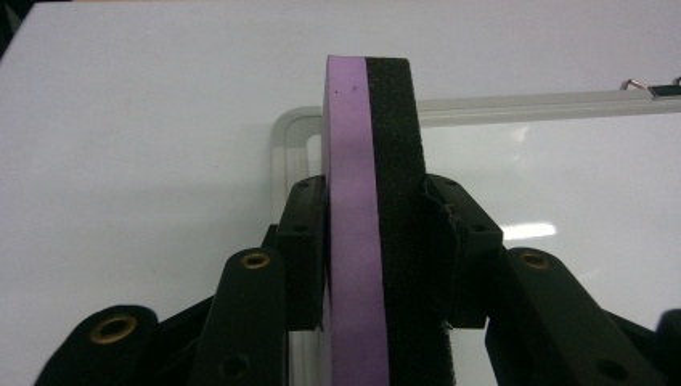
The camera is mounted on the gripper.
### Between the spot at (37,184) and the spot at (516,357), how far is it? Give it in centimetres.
21.5 cm.

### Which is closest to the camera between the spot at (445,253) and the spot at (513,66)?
The spot at (445,253).

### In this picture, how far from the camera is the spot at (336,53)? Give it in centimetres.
21.9 cm.

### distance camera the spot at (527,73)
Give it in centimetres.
21.2 cm.

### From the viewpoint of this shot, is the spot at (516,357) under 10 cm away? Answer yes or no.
Yes.

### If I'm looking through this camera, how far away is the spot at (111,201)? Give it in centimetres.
16.8 cm.

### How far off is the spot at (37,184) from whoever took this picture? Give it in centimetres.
17.2 cm.

